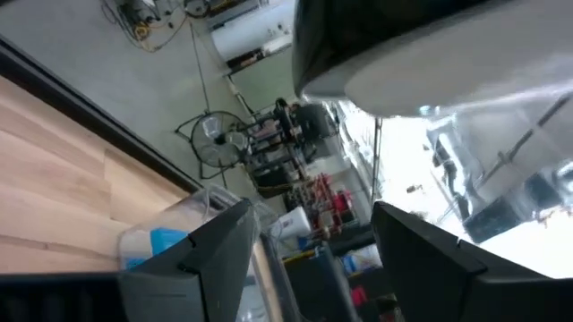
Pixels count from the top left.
Is it more than 600 centimetres from the camera to the spot at column 261, row 14? True or false?
=> False.
I'd like the distance from the camera to the spot at column 448, row 291. I need it in cm.
=> Its depth is about 6.5 centimetres.
So how far away from us is the spot at column 261, row 20 in this picture? I need it in cm.
=> 346.5 centimetres or so.
How much further away from here is the spot at column 225, row 50 than the spot at column 190, row 190? I need it in cm.
=> 310.3 centimetres.
the depth at the spot at column 252, row 267? I need it in cm.
=> About 50.9 centimetres.
distance from camera to the spot at column 467, row 266? I need it in cm.
=> I'd estimate 6.1 centimetres.
